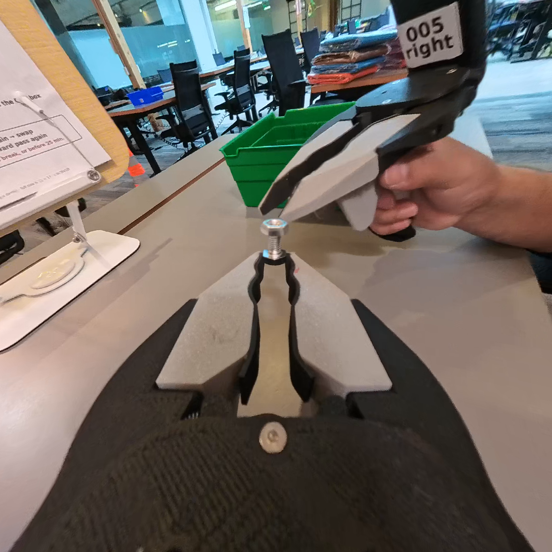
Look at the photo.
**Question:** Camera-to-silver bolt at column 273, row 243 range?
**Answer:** Approx. 130 millimeters

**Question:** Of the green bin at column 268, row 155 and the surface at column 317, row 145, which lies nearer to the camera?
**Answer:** The surface at column 317, row 145

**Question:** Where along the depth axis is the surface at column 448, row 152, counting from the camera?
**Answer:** Approx. 167 millimeters

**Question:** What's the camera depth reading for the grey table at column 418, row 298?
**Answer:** Approx. 228 millimeters

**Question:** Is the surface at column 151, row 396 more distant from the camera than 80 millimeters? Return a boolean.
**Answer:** False

